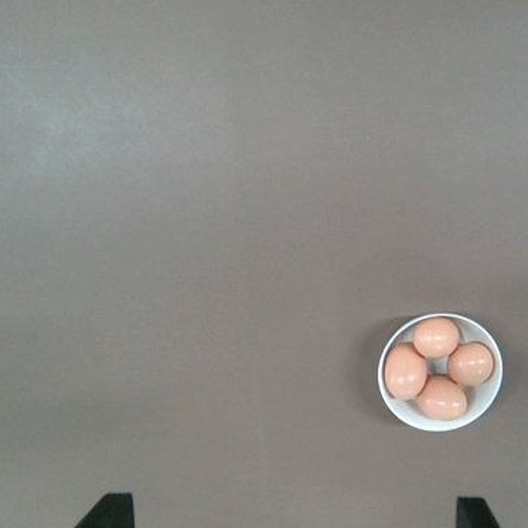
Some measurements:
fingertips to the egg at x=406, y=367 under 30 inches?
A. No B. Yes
B. Yes

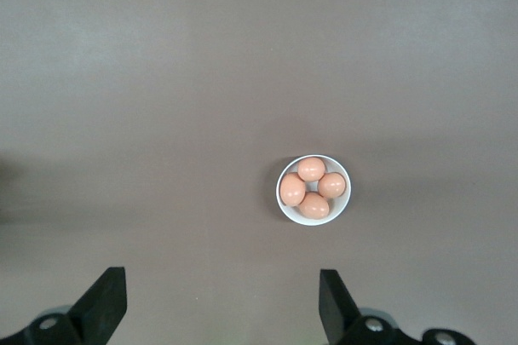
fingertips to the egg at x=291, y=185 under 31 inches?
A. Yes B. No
A. Yes

